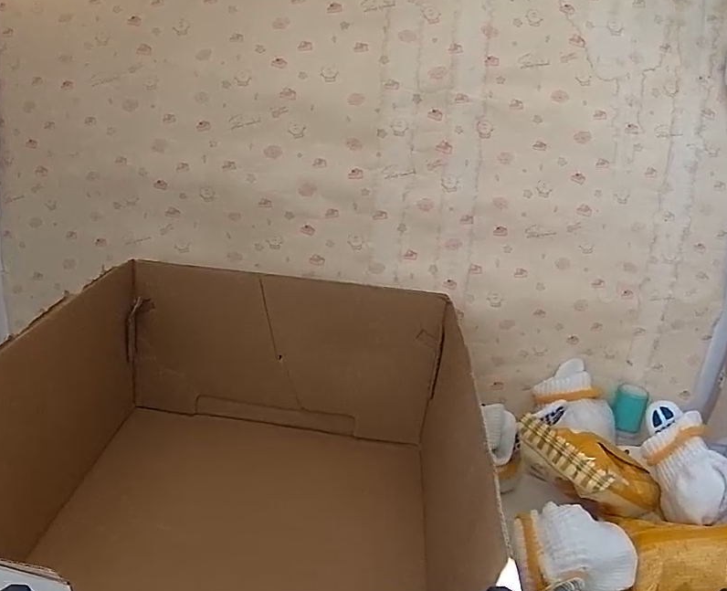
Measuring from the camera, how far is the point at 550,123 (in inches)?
17.80

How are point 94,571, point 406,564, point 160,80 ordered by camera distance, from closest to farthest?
1. point 94,571
2. point 406,564
3. point 160,80

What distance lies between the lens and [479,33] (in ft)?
1.429

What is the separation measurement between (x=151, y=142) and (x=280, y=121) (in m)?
0.094

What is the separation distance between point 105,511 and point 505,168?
1.136 ft

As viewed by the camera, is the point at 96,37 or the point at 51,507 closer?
the point at 51,507

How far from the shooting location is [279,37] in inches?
17.52

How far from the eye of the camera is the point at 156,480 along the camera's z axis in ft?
1.327

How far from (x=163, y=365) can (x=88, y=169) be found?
0.159 m

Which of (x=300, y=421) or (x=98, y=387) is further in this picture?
(x=300, y=421)

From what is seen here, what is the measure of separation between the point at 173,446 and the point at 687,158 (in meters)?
0.421

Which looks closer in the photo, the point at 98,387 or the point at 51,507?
the point at 51,507

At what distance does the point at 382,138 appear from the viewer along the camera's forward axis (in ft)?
1.510

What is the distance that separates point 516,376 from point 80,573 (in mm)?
345

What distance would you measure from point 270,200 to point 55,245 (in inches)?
6.90

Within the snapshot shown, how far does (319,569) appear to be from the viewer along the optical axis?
347 millimetres

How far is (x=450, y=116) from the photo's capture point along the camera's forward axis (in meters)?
0.454

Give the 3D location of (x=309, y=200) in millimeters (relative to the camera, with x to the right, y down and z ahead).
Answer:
(-37, -67, 477)

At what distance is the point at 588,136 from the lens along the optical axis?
0.453 metres

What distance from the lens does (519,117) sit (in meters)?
0.452

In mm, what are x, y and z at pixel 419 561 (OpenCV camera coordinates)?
(35, 148, 363)

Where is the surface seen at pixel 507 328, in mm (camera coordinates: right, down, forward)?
(108, 22, 502)

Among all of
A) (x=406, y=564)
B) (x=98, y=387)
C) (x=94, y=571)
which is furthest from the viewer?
(x=98, y=387)
